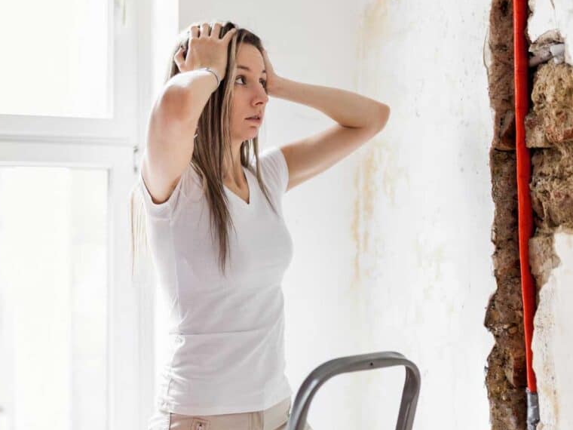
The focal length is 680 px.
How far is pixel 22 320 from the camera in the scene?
6.76 feet

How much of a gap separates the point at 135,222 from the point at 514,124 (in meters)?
0.84

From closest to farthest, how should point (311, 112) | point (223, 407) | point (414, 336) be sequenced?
point (223, 407), point (414, 336), point (311, 112)

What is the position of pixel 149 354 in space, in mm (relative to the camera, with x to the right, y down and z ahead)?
(-421, 431, 2109)

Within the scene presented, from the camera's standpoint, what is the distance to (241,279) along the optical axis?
138 cm

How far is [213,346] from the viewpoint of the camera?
4.45ft

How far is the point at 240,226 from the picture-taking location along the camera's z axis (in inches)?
55.3

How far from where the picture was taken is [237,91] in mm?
1452

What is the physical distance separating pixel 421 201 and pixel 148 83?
97 cm

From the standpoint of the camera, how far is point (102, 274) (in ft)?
7.00

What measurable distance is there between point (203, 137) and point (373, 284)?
28.9 inches

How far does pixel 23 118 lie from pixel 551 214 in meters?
1.51

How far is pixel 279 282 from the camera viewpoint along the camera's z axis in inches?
58.2

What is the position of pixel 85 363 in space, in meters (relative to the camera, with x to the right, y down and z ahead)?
(-0.62, 0.46, 2.12)

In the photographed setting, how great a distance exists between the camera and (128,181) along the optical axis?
213cm

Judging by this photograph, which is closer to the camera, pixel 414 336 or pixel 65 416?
pixel 414 336

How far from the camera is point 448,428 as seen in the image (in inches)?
60.1

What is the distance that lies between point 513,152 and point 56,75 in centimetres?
143

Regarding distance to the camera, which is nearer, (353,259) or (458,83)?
(458,83)

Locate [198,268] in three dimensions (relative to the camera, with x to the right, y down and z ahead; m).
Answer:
(-0.17, 0.11, 1.36)

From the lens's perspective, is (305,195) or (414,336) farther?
(305,195)

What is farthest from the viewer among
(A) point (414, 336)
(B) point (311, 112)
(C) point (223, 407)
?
(B) point (311, 112)

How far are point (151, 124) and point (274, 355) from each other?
541 millimetres
